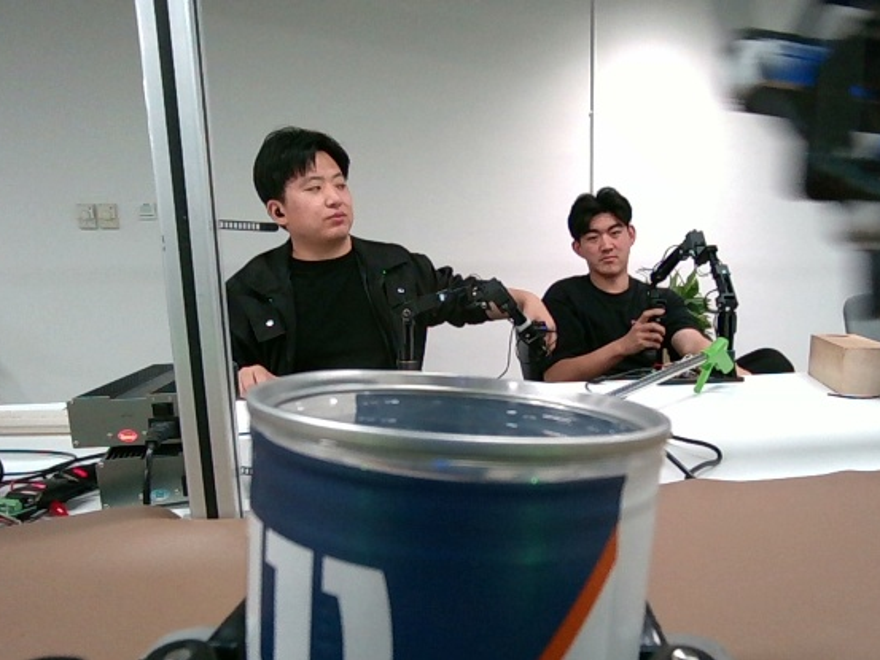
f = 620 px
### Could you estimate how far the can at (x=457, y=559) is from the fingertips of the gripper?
approx. 8.9 centimeters

